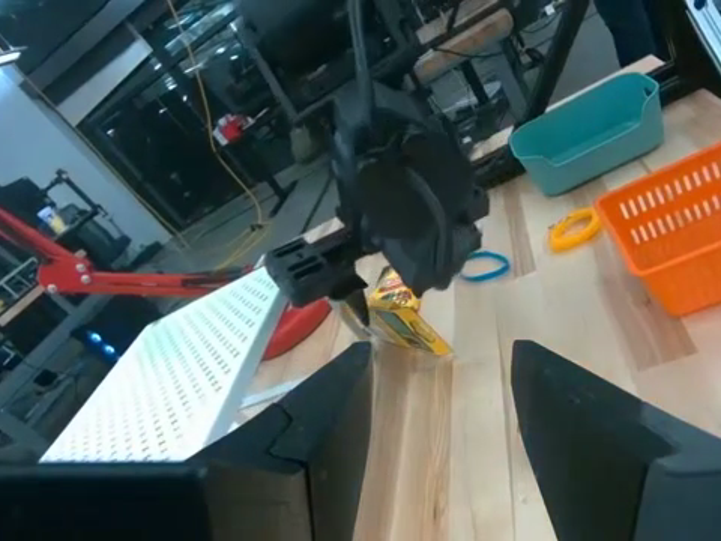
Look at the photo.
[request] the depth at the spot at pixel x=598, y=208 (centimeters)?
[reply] 36.7 cm.
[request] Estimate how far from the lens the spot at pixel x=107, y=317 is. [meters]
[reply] 3.611 m.
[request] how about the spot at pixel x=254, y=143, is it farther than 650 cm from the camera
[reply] No.
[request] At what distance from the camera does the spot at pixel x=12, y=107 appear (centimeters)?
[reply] 425.5 cm.
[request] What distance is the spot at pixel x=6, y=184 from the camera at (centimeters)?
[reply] 407.8 cm.
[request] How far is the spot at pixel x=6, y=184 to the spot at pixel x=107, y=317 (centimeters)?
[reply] 150.0 cm.
